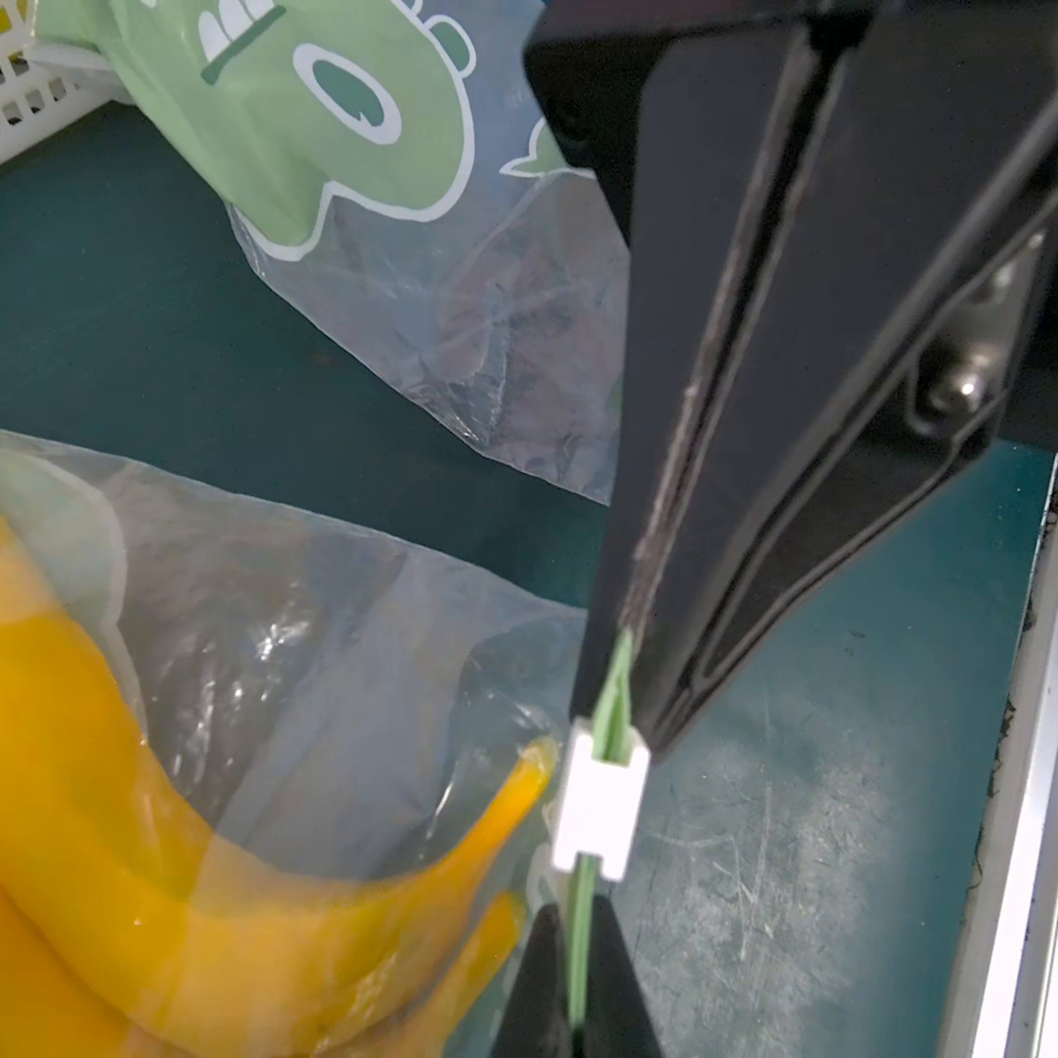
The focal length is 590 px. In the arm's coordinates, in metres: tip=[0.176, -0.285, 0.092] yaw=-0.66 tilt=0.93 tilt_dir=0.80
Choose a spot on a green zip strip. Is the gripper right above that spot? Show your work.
Green zip strip: at (610, 696)
Spot straight below the gripper: (576, 882)
Offset right in the image ~ -0.001 m
Offset up in the image ~ 0.021 m
Image right, in the arm's axes = (cos(yaw), sin(yaw)) = (cos(-0.66), sin(-0.66)) = (0.790, -0.613)
Image up, in the arm's axes = (-sin(yaw), cos(yaw)) = (0.613, 0.790)
Move = offset right * image right + offset up * image up = -0.001 * (0.790, -0.613) + 0.021 * (0.613, 0.790) = (0.012, 0.017) m
Goal = tip + move = (0.176, -0.285) + (0.012, 0.017) = (0.188, -0.268) m
Distance to move = sqrt(0.012**2 + 0.017**2) = 0.021 m
Lined up (within 0.02 m)? 0.021 >= 0.02, so no
